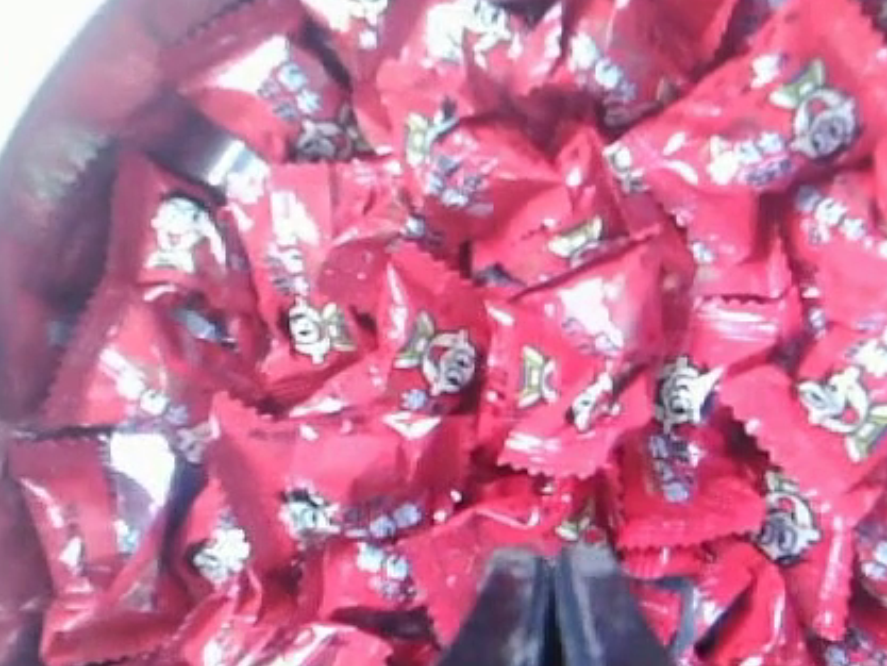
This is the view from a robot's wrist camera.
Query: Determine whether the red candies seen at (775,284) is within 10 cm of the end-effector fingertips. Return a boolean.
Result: true
